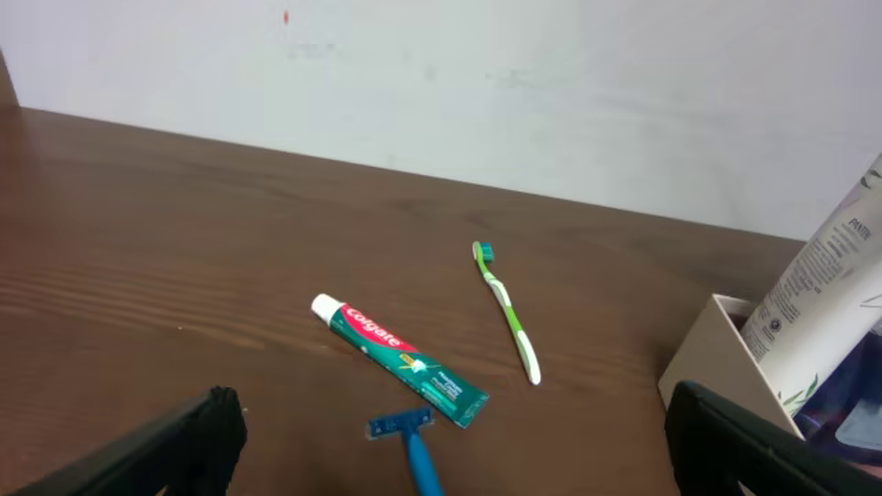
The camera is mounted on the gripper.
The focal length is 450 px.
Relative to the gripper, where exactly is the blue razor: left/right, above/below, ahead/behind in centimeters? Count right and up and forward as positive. -2.4, -14.9, +13.3
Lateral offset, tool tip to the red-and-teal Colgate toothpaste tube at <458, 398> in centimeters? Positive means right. +0.9
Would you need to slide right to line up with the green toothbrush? yes
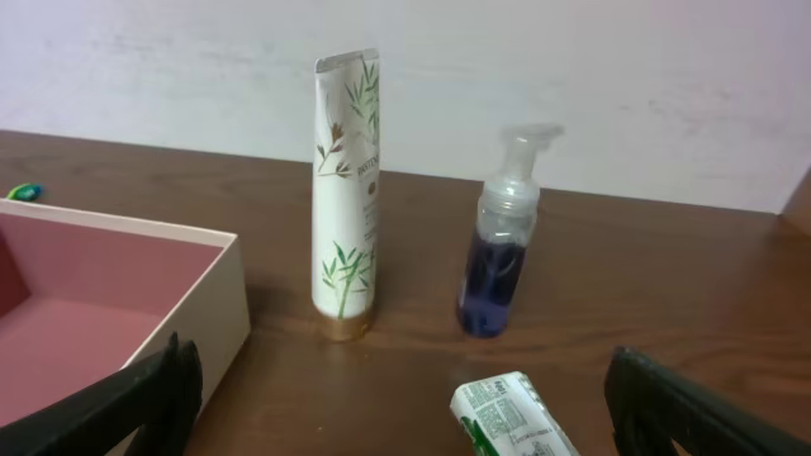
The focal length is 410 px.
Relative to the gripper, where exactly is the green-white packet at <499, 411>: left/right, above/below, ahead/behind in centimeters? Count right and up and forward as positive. +5.9, -13.4, +10.8
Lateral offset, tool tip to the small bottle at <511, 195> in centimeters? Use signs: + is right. +7.7
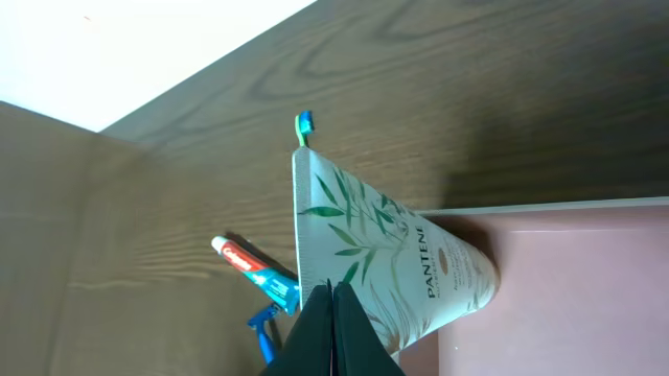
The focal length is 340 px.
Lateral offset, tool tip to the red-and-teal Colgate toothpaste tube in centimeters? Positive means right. -5.8
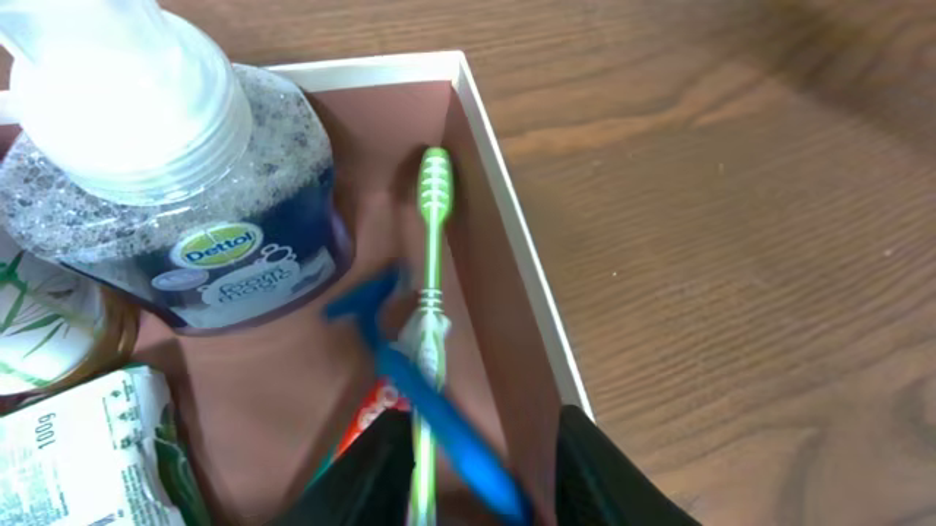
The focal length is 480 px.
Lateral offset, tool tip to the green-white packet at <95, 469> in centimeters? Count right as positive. -11.9
